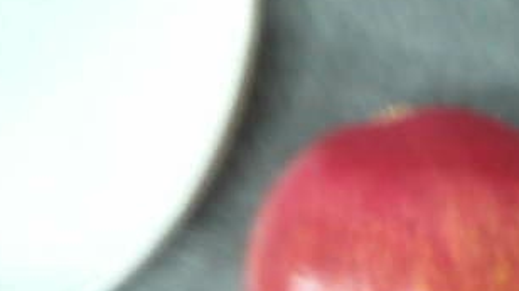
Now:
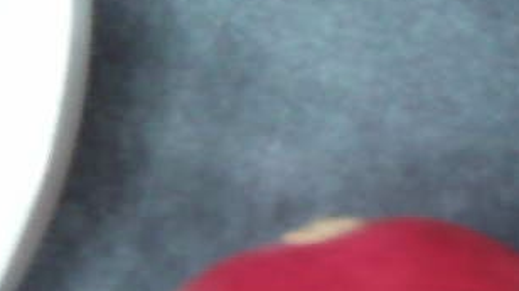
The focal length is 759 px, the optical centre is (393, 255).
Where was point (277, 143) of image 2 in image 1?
[374, 91]
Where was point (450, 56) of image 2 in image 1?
[492, 26]
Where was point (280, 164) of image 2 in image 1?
[376, 104]
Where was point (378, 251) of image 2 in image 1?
[425, 113]
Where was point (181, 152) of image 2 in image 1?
[311, 100]
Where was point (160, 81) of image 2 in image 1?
[299, 54]
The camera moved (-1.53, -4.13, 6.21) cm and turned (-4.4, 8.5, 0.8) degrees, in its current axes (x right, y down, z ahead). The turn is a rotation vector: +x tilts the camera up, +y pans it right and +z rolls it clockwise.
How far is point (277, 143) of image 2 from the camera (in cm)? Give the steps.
Match in image 1: (374, 91)
Lens distortion: small
Corrected for the turn = (374, 91) rotated by (4.4, -8.5, -0.8) degrees = (256, 27)
Parallax in y = 27 - 143 = -116 px
Pixels from centre = 27 - 255 = -228 px
Depth = (focal length * move down - pixels from centre * move ahead) / parallax = (759 * (-4.13) - (-228) * 6.21) / (-116) = (-3134.67 - (-1415.88)) / (-116) = -1718.79 / (-116) = 14.8 cm
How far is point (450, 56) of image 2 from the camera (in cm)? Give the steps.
Match in image 1: (492, 26)
Lens distortion: small
Corrected for the turn = (492, 26) rotated by (4.4, -8.5, -0.8) degrees = (376, -38)
Parallax in y = -38 - 56 = -94 px
Pixels from centre = -38 - 255 = -293 px
Depth = (focal length * move down - pixels from centre * move ahead) / parallax = (759 * (-4.13) - (-293) * 6.21) / (-94) = (-3134.67 - (-1819.53)) / (-94) = -1315.14 / (-94) = 14.0 cm
